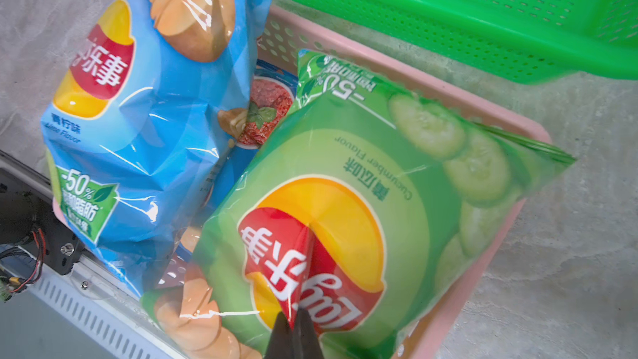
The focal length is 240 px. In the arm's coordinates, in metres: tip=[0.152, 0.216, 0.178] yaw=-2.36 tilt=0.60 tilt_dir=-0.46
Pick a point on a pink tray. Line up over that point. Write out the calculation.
Pink tray: pixel (291, 33)
Going straight down, the gripper lands at: (326, 250)
Error right in the picture ≈ -0.022 m
Error up in the picture ≈ 0.180 m
Picture right, in the arm's axes = (cos(yaw), sin(yaw)) = (cos(-2.36), sin(-2.36)) = (-0.710, -0.704)
Picture up, in the arm's axes = (-sin(yaw), cos(yaw)) = (0.704, -0.710)
Move = error right × picture right + error up × picture up = -0.022 × (-0.710, -0.704) + 0.180 × (0.704, -0.710) = (0.142, -0.112) m
Goal = tip + move = (0.152, 0.216) + (0.142, -0.112) = (0.294, 0.104) m
Distance to move = √(0.142² + (-0.112)²) = 0.181 m
Lined up before moving (within 0.02 m)? 0.181 ≥ 0.02, so no
